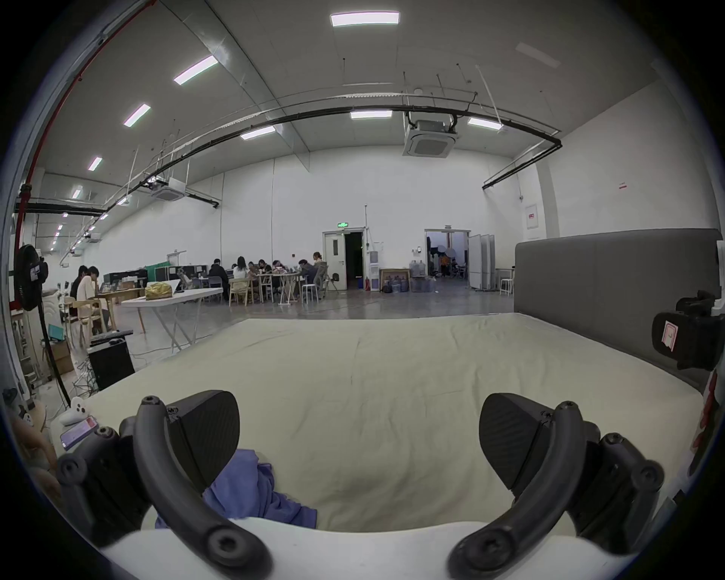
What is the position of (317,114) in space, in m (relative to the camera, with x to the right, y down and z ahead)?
(-0.817, -3.212, 2.996)

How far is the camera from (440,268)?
795.8cm

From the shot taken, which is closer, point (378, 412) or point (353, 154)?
point (378, 412)

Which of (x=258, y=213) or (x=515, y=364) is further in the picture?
(x=258, y=213)

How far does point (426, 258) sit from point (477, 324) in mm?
6578

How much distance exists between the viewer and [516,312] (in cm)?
128.2

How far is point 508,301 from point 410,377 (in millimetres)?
5430

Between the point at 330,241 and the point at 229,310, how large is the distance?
4230 millimetres

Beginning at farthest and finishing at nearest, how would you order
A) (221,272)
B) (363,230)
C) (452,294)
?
1. (363,230)
2. (452,294)
3. (221,272)

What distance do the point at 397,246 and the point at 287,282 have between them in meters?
3.962

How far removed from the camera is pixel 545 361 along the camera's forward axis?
0.570 meters

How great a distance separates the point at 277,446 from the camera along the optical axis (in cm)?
33.7

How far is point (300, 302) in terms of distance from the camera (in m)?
5.579

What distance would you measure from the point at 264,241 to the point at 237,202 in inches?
87.51

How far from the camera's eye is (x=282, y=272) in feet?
17.051

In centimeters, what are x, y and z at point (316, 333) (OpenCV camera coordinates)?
(-24.3, 22.2, 110.2)

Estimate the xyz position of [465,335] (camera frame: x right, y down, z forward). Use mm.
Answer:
(498, 216, 948)

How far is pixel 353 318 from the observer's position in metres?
4.016

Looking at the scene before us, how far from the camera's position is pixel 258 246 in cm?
750.7

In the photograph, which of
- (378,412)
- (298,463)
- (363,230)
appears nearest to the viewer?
(298,463)

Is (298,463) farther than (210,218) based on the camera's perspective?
No

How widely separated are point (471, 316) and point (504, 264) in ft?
25.309

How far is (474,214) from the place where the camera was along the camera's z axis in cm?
706.9
